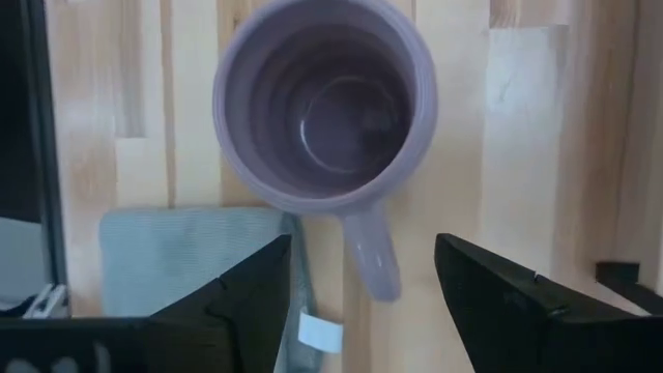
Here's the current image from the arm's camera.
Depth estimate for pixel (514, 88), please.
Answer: Around 19.9 centimeters.
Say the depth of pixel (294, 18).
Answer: Around 12.6 centimeters.
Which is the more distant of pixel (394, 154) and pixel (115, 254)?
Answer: Pixel (115, 254).
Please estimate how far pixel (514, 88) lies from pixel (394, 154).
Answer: Around 8.1 centimeters.
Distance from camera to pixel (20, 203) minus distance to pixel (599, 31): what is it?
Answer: Around 8.5 centimeters.
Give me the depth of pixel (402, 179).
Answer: Around 11.7 centimeters.
